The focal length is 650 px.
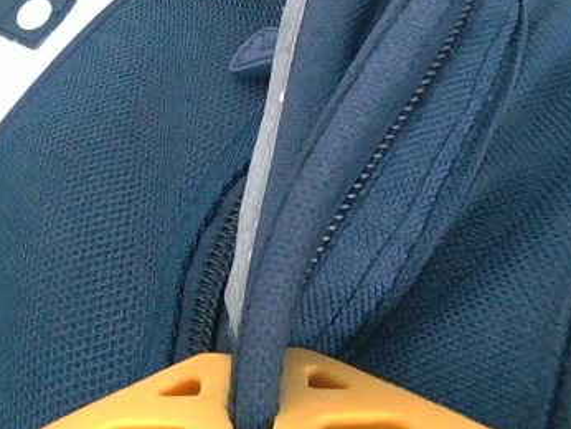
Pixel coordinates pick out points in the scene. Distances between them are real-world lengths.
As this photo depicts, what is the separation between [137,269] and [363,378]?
59 millimetres

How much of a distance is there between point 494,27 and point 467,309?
0.143ft

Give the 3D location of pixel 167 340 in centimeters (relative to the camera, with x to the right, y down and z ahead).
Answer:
(-2.2, 2.3, 12.0)

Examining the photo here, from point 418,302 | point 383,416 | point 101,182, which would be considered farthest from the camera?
point 101,182

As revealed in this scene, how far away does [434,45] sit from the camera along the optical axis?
9.2 cm

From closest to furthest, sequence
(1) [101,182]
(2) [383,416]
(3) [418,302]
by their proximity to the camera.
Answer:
(2) [383,416], (3) [418,302], (1) [101,182]

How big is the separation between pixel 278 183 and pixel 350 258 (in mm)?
16

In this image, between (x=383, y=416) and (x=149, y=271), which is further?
(x=149, y=271)

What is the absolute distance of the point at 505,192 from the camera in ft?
0.353

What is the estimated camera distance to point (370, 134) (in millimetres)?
87

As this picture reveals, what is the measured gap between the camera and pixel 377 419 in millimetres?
74

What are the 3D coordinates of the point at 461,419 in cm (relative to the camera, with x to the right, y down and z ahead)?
(1.9, 2.2, 7.3)

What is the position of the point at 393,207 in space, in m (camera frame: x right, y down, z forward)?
(0.015, -0.001, 0.094)

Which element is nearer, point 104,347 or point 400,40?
point 400,40

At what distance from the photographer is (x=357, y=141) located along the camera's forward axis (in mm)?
85

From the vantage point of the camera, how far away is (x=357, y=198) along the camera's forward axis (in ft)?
0.304

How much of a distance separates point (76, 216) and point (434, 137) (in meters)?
0.077

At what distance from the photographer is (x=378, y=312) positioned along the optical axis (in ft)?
0.315

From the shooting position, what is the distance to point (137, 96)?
0.144 metres

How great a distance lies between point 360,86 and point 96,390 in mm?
75

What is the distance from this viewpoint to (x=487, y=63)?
10.0 centimetres

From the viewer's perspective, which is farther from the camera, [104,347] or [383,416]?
[104,347]

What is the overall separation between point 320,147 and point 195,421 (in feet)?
0.119
